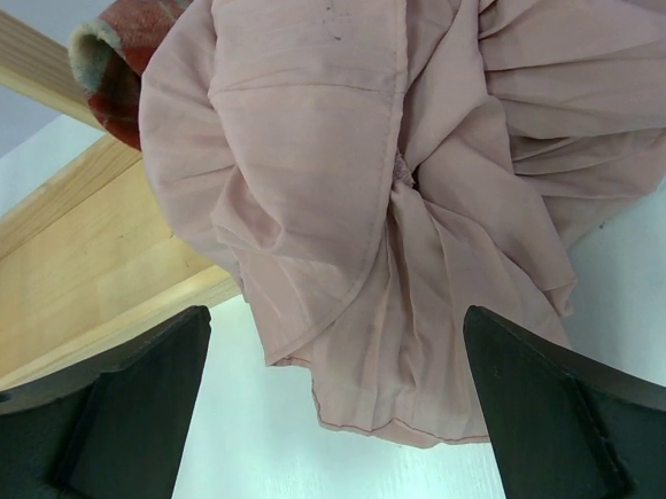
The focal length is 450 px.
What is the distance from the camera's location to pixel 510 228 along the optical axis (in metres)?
0.205

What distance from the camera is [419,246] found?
19.7 centimetres

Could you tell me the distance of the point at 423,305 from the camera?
208mm

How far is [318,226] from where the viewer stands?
0.191 meters

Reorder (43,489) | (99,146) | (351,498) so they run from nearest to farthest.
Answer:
1. (43,489)
2. (351,498)
3. (99,146)

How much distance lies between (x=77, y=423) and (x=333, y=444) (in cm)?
32.0

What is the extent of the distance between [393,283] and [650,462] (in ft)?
0.483

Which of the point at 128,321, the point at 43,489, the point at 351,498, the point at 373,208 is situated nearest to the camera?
the point at 43,489

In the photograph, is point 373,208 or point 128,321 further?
point 128,321

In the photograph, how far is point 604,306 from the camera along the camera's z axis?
0.949 feet

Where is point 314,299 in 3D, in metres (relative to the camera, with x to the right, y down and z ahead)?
(-0.009, 0.024, 0.213)

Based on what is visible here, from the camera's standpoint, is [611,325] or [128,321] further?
[128,321]

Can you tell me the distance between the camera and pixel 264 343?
0.261 metres

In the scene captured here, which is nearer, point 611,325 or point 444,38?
point 444,38

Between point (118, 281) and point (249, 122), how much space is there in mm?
407

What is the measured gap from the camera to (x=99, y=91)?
10.04 inches

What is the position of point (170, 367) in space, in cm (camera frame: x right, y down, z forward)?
(-4.2, 3.0, 11.5)

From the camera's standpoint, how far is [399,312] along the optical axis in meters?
0.211

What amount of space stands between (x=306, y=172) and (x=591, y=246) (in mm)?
218

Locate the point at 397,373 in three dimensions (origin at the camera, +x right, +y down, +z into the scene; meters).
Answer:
(0.032, 0.061, 0.219)

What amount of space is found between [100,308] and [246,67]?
1.428 feet

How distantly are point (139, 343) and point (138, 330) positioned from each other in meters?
0.394

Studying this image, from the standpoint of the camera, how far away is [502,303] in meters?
0.205
